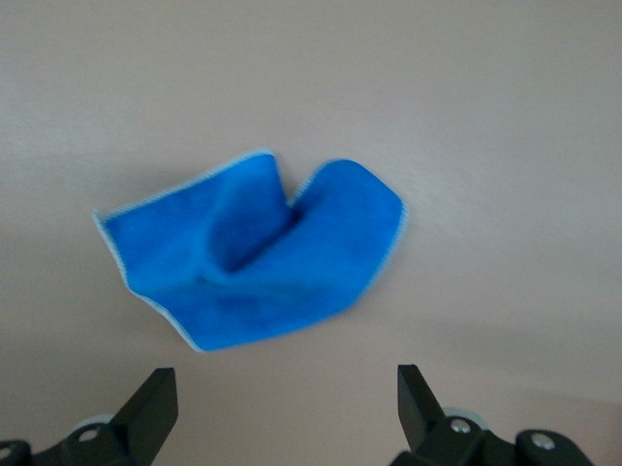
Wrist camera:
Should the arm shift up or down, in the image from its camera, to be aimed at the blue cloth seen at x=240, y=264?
up
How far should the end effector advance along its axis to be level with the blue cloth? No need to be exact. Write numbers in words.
five inches
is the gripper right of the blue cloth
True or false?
true
